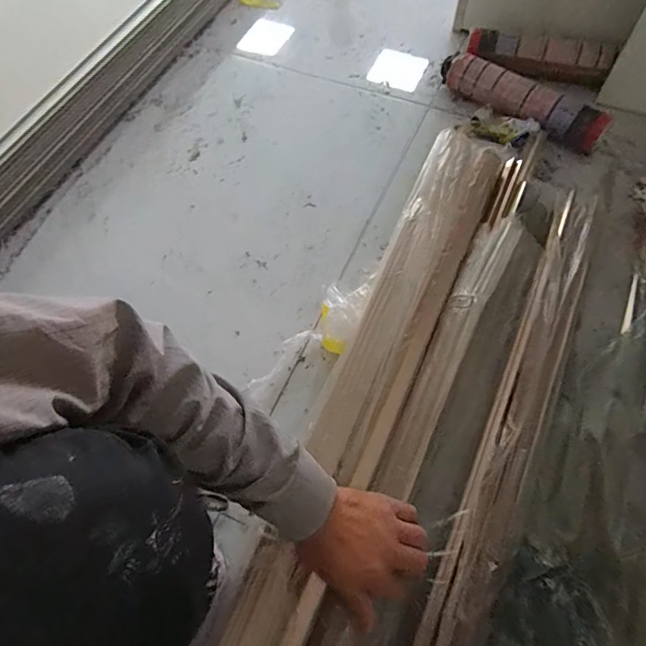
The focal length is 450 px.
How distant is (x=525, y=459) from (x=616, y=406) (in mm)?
128

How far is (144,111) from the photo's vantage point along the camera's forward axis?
868 mm

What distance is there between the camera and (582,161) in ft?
2.38

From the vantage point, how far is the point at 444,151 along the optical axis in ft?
2.12

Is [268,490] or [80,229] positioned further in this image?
[80,229]

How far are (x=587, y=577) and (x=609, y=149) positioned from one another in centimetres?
63.3

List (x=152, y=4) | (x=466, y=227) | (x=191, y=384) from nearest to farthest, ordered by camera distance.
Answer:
(x=191, y=384), (x=466, y=227), (x=152, y=4)

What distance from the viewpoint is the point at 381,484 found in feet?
1.65

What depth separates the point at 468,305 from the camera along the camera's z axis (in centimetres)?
56.9

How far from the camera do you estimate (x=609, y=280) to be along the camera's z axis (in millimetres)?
629

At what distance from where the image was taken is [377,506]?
457mm

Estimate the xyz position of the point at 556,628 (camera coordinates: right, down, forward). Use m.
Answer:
(0.240, 0.314, 0.458)

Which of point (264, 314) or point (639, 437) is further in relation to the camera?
point (264, 314)

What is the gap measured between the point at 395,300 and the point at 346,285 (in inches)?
5.09

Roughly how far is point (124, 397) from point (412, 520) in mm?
314

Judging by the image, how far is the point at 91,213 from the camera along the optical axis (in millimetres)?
775

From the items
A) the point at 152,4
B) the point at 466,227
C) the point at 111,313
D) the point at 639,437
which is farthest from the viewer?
the point at 152,4

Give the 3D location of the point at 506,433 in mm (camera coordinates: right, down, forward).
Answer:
(225, 135, 547)

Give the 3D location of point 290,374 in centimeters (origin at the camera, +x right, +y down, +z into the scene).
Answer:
(-4.5, 7.2, 62.5)

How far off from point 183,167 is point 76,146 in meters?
0.19

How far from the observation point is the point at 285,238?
0.73 meters

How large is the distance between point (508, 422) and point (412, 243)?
0.850 feet

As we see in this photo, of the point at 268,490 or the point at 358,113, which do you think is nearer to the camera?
the point at 268,490
